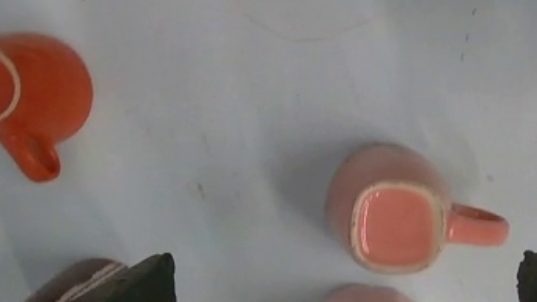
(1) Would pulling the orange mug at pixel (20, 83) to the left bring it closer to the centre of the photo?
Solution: No.
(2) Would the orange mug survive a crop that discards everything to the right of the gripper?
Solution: Yes.
